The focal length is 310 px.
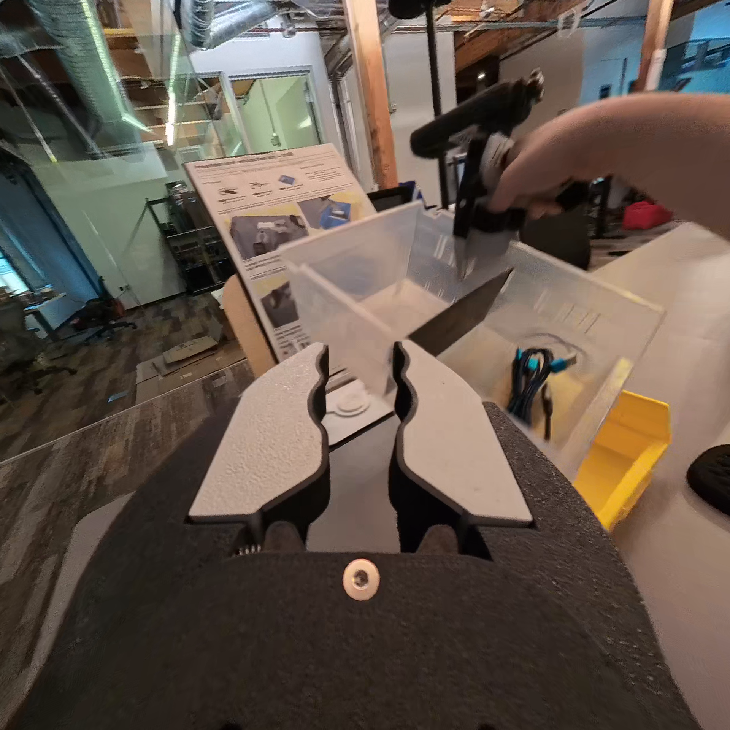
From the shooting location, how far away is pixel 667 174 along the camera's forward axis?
214mm

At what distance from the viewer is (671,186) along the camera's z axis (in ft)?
0.711

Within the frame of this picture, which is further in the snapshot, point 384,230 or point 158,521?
point 384,230

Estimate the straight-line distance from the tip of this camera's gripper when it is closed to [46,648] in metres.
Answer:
0.591

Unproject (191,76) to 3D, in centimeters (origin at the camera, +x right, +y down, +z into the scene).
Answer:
(-142.4, -236.2, 251.2)

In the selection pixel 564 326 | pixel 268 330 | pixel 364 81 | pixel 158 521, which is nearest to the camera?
pixel 158 521

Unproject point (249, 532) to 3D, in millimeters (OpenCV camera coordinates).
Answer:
(-23, 34, 62)

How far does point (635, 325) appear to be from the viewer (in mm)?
273

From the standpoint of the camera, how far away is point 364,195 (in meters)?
0.596

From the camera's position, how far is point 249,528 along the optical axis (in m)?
0.062

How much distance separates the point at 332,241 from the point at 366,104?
10.292ft

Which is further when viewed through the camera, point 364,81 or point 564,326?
point 364,81

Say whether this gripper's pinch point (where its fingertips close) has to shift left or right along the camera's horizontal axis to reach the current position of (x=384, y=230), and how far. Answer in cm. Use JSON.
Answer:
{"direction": "right", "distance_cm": 2.5}

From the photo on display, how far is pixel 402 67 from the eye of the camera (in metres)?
4.502

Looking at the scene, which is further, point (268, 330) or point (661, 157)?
point (268, 330)

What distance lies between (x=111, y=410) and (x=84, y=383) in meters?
1.188

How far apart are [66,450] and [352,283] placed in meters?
2.853

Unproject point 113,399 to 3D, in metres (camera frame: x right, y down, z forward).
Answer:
(-2.261, 0.306, 2.753)

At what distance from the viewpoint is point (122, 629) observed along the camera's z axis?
0.046m

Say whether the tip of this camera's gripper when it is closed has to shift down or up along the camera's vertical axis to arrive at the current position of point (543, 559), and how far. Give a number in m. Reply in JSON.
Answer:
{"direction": "down", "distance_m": 0.044}

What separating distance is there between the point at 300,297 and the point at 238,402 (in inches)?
8.72

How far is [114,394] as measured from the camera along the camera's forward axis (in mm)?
2855

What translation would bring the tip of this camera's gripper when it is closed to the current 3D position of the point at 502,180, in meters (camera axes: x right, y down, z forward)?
(0.129, -0.163, 0.140)

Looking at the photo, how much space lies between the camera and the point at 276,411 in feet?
0.289

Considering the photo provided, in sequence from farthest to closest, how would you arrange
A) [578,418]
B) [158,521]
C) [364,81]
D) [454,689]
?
[364,81] → [578,418] → [158,521] → [454,689]

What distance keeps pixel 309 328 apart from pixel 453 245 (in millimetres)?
190

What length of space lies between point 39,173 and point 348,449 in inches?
289.72
